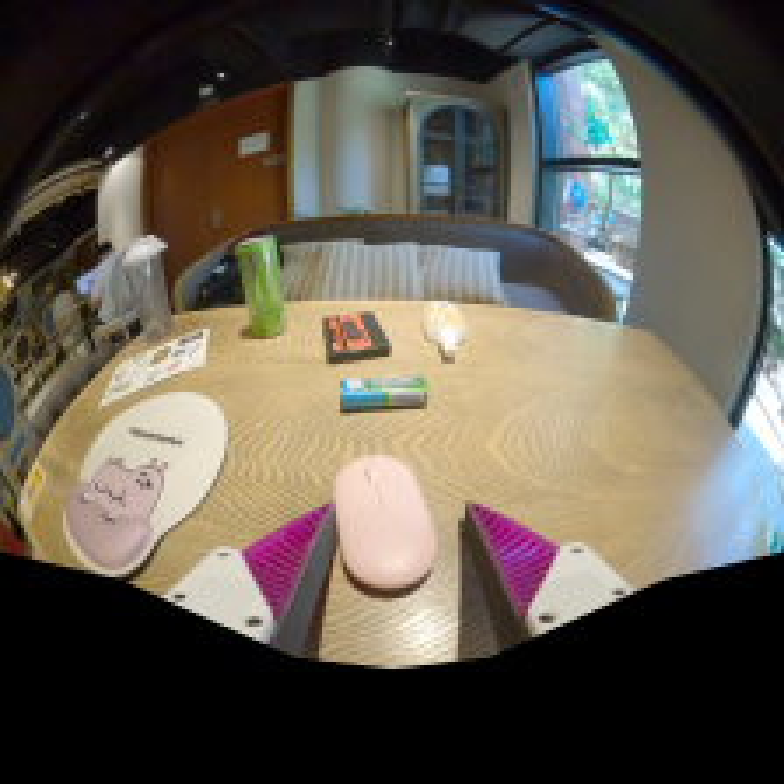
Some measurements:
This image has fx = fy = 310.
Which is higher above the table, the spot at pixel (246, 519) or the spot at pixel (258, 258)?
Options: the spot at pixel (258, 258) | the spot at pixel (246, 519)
the spot at pixel (258, 258)
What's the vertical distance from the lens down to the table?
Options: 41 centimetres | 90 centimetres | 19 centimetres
19 centimetres
